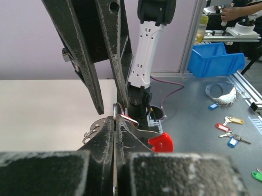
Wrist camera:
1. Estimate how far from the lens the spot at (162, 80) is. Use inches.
about 33.6 in
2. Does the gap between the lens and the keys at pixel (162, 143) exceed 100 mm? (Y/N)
Y
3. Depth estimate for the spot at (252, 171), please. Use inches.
about 20.7 in
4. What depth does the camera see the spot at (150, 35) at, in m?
about 0.501 m
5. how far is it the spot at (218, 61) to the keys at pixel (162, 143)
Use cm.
about 78.0 cm
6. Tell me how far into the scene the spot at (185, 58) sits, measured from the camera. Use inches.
about 34.1 in
